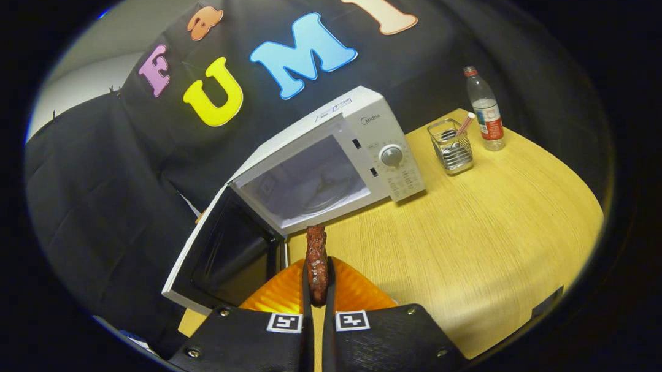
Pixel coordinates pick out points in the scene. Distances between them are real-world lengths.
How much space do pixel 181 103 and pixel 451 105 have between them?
1166 millimetres

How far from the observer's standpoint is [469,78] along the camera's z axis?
26.9 cm

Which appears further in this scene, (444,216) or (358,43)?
(358,43)

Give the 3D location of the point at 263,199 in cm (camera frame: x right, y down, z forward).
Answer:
(-17.0, 4.0, 48.7)

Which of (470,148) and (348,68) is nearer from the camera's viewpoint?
(470,148)

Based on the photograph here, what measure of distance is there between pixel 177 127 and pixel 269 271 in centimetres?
93.2

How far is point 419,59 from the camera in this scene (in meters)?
0.484

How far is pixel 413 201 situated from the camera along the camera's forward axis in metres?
0.396

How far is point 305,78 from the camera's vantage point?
64.2 cm

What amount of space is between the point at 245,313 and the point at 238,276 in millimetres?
248

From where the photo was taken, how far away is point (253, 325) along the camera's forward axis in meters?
0.056

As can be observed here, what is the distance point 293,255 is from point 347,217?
6.69 inches

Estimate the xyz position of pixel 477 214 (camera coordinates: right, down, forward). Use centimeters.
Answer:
(25.0, 5.6, 27.2)

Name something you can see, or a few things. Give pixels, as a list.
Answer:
- sausage (316, 258)

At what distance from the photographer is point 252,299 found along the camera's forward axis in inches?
3.25

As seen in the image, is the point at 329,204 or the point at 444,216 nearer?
the point at 444,216

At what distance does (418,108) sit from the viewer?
60.0 cm

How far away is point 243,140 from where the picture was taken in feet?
2.655
